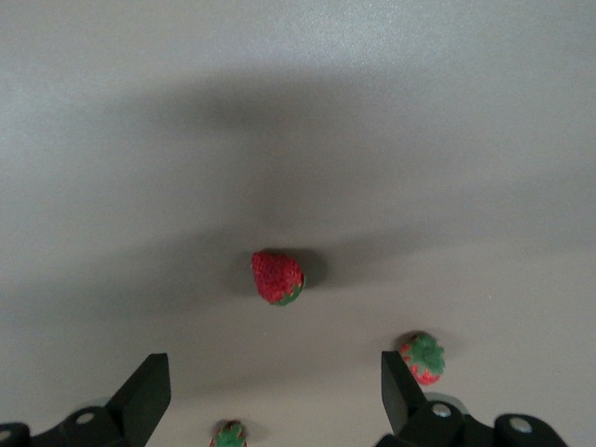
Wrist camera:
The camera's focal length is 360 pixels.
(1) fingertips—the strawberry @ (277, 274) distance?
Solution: Roughly 7.6 centimetres.
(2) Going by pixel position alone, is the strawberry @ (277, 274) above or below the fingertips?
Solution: Above.
